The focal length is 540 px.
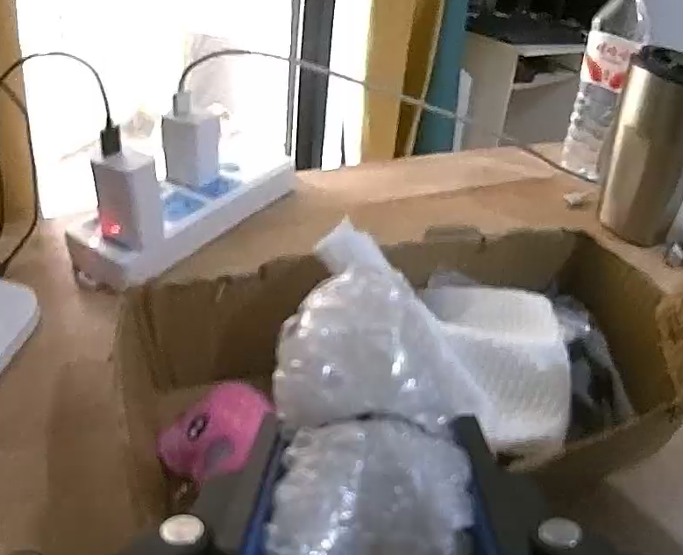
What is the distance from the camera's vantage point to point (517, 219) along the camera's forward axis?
0.441m

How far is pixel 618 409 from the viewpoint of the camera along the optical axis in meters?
0.232

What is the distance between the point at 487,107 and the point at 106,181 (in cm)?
115.5

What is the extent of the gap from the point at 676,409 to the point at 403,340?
0.168 metres

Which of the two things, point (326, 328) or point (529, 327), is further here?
point (529, 327)

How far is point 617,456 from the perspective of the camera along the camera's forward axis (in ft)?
0.689

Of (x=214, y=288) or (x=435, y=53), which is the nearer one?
(x=214, y=288)

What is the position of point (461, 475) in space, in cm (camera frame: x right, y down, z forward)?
(2.2, 3.7, 9.4)

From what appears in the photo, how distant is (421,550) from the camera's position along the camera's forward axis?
0.080 m

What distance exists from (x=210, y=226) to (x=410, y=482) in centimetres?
32.0

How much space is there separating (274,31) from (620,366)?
1.284m

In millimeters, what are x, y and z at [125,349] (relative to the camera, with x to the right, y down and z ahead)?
(-88, 28, 205)

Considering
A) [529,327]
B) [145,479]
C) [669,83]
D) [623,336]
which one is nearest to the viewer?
[145,479]

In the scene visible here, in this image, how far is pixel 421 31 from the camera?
3.298 ft

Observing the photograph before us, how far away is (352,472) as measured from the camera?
85 millimetres

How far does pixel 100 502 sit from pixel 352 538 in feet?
0.603

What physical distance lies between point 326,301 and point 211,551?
0.051 meters

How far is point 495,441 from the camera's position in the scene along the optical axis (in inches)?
7.29

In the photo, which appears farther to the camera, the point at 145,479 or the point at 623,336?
the point at 623,336

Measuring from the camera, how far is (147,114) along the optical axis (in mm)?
1882

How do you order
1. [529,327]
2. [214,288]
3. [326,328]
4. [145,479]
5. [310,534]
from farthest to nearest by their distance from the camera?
[214,288] → [529,327] → [145,479] → [326,328] → [310,534]

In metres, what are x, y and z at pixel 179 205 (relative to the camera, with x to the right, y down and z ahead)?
(-0.117, -0.052, 0.373)

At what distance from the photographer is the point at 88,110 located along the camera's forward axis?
180.0 cm
